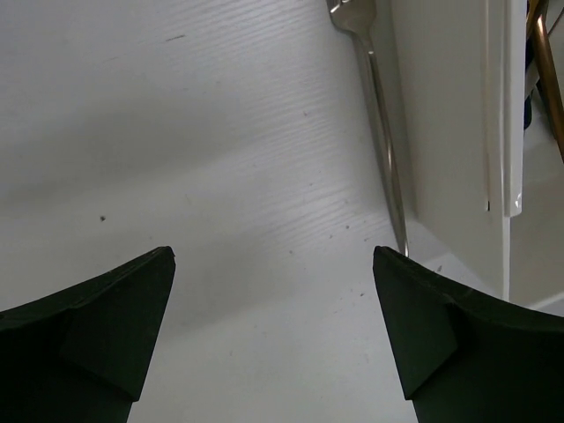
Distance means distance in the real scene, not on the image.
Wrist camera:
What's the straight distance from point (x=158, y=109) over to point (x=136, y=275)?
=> 0.109 metres
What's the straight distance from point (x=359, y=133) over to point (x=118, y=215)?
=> 0.157 metres
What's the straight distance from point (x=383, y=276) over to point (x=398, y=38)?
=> 0.151 metres
